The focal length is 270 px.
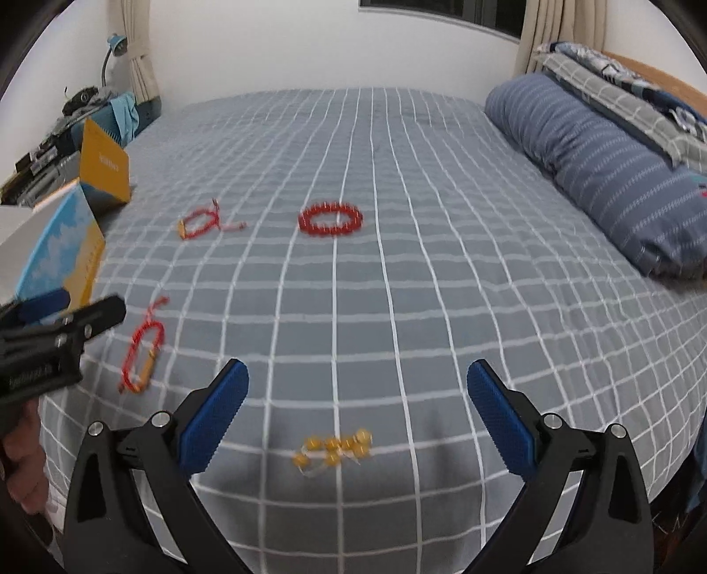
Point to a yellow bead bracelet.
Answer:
(336, 448)

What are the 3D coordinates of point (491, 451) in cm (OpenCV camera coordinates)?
(9.5, 11.9, 15.5)

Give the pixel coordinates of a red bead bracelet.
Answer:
[330,219]

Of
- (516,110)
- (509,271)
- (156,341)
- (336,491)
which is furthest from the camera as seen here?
(516,110)

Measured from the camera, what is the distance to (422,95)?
33.51 inches

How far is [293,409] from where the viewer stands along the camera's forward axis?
0.573 ft

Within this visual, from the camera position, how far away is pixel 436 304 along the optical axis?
0.244 meters

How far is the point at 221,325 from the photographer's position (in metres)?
0.217

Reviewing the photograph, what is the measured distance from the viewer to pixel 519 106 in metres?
0.585

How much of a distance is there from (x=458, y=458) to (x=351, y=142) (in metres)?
0.635

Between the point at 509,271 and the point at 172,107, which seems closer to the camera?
the point at 509,271

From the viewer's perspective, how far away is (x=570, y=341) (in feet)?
0.711

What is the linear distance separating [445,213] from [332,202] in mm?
159

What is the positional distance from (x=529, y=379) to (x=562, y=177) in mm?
551

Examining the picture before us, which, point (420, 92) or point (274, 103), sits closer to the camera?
point (274, 103)

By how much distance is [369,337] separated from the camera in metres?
0.219

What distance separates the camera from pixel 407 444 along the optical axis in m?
0.160

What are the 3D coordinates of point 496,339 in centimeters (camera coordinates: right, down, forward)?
(12.1, 4.6, 22.0)

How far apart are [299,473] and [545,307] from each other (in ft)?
0.909
